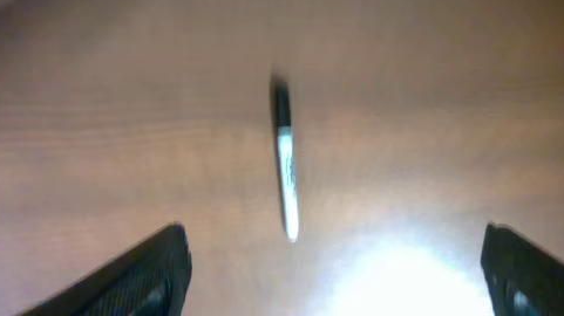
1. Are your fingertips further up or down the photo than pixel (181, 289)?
up
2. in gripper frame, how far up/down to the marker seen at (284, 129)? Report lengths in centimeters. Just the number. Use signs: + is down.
8.6
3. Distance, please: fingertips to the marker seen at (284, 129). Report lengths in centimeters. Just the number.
24.1
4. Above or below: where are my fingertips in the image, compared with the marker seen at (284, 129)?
below
